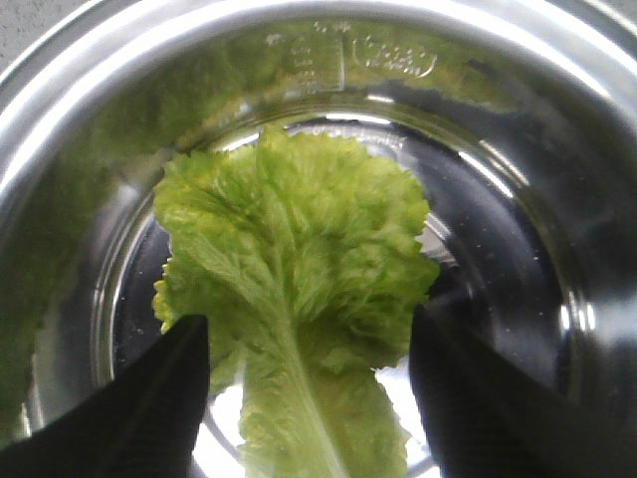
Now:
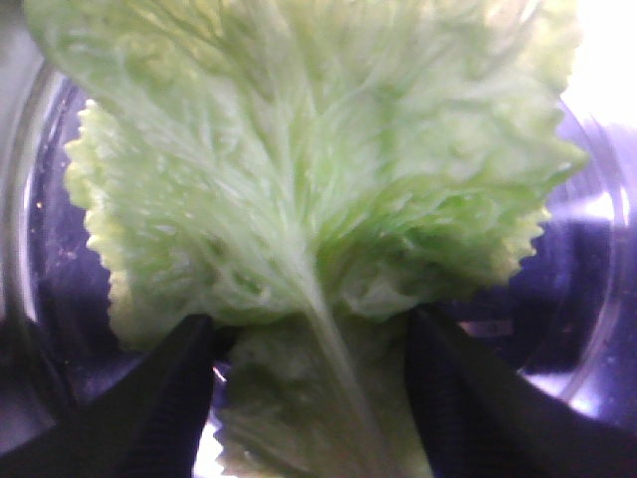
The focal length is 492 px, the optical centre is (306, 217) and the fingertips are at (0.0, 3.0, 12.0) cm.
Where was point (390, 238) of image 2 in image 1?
[343, 326]
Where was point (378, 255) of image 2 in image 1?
[337, 337]
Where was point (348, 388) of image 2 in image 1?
[312, 414]
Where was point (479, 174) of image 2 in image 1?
[382, 275]
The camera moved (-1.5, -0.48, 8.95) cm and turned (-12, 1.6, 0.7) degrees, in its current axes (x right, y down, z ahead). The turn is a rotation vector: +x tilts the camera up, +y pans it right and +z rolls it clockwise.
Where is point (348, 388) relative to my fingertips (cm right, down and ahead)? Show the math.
In image 1: (312, 414)
Lens distortion: small
With the camera's turn undone = (312, 414) rotated by (12, -1.6, -0.7) degrees = (300, 302)
Shift in y = 302 - 388 = -86 px
Pixels from centre = 302 - 217 = 85 px
Depth = (focal length * move down - pixels from centre * move ahead) / shift = (492 * (-0.48) - 85 * 8.95) / (-86) = (-236.16 - 760.75) / (-86) = -996.91 / (-86) = 11.6 cm
Right of the camera = (x - centre x) * depth / focal length = (348 - 306) * 11.6 / 492 = 1.0 cm
Down from the camera = (y - centre y) * depth / focal length = (388 - 217) * 11.6 / 492 = 4.0 cm
Offset = (right, down, depth) - fingertips = (1.0, 4.0, 11.6) - (0.0, 3.0, 12.0) = (1.0, 1.0, -0.4) cm
Between the fingers? yes
